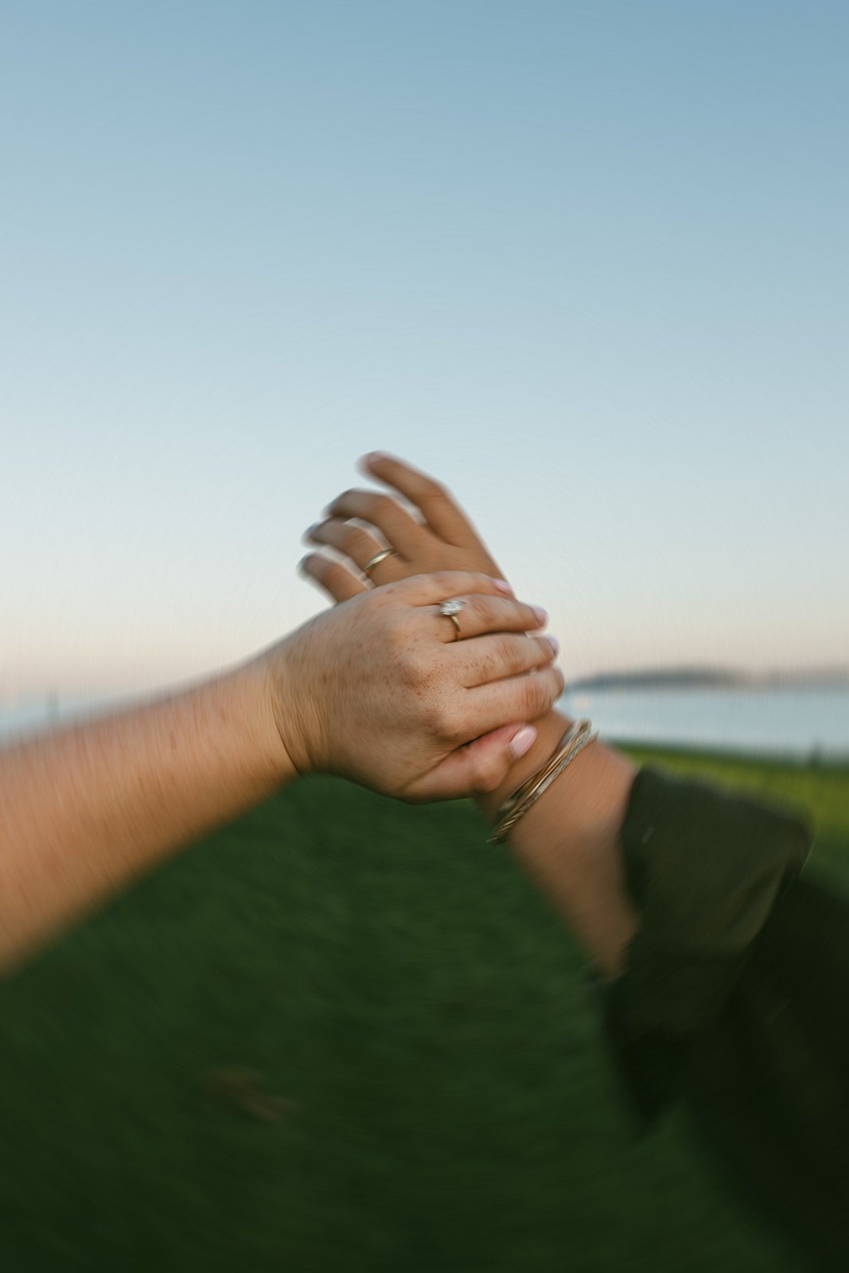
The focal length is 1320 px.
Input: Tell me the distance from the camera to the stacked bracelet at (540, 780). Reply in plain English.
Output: About 52.7 cm.
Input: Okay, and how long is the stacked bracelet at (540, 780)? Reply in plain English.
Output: It's about 6.3 cm long.
